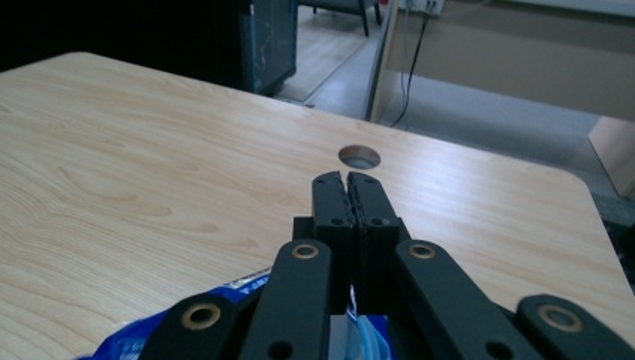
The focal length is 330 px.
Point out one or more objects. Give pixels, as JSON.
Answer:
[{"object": "pack", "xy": [149, 338]}]

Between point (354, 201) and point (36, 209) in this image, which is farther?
point (36, 209)

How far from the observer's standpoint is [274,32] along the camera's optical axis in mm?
1715

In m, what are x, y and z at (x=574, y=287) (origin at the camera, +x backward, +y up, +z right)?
(-0.259, -0.086, 0.207)

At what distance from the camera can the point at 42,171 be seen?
32.4 cm

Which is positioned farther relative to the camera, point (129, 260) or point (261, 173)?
point (261, 173)

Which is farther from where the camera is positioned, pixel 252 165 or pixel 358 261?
pixel 252 165

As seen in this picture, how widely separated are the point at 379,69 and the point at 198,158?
4.432ft

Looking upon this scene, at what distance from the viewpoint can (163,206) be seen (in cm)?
29.8

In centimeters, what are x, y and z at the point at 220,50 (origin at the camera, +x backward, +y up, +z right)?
(-134.6, 53.7, -39.6)

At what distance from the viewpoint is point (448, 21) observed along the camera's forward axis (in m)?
1.28

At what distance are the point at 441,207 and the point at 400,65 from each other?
127.9cm

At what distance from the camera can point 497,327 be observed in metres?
0.05

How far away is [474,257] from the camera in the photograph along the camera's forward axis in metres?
0.28

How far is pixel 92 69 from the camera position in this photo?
1.702 ft

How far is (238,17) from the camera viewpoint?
131.8cm

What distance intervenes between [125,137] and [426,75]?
133.0cm

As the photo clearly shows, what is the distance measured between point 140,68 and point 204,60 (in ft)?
2.94
